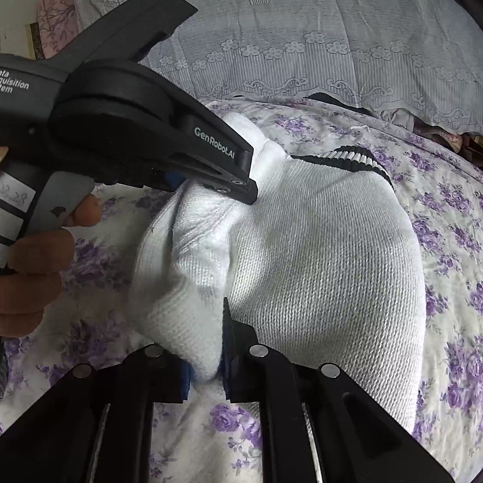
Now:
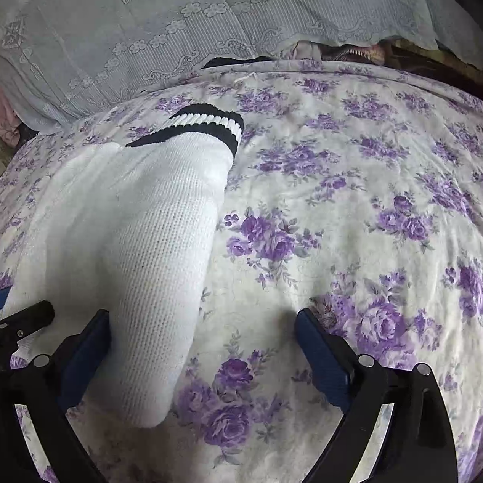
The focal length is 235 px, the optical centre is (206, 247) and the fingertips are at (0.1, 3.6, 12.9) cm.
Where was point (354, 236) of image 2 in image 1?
[461, 306]
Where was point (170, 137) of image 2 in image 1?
[359, 170]
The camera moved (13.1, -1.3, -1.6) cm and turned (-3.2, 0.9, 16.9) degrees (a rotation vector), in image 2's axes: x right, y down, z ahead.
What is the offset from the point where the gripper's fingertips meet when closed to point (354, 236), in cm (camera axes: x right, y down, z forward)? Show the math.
In image 1: (461, 306)
Lens distortion: too large to triangulate
Depth ~ 12.1 cm
Right of the camera ~ 8.9 cm
Down from the camera ~ -0.7 cm
From the fingertips = (right, down, depth) - fingertips = (8.9, -0.7, 12.1) - (0.1, 3.6, 12.9) = (8.8, -4.3, -0.8) cm
Between the fingers? no
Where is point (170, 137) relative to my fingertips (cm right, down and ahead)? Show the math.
In image 1: (359, 170)
Lens distortion: too large to triangulate
Depth ~ 17.5 cm
Right of the camera ~ -2.9 cm
Down from the camera ~ -9.0 cm
From the fingertips = (right, down, depth) - fingertips = (-2.9, -9.0, 17.5) - (0.1, 3.6, 12.9) = (-3.0, -12.6, 4.6) cm
Between the fingers? no
